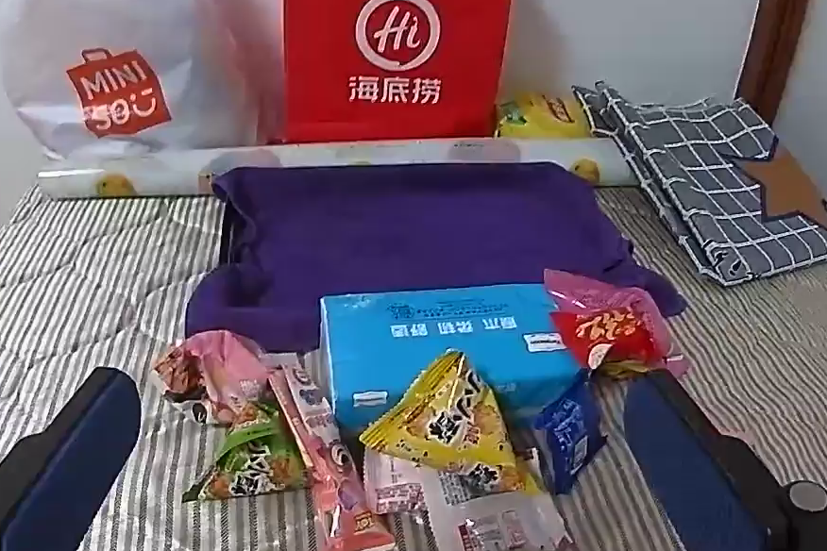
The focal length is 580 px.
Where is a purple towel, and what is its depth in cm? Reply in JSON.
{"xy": [307, 235], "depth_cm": 51.0}
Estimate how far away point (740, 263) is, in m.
0.473
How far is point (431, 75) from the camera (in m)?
0.589
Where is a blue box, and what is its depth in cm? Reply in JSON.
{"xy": [380, 342], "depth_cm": 32.8}
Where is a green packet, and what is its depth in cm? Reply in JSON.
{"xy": [260, 457], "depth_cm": 27.8}
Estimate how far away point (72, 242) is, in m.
0.483
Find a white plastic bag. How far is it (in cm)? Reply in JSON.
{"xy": [118, 52], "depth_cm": 48.4}
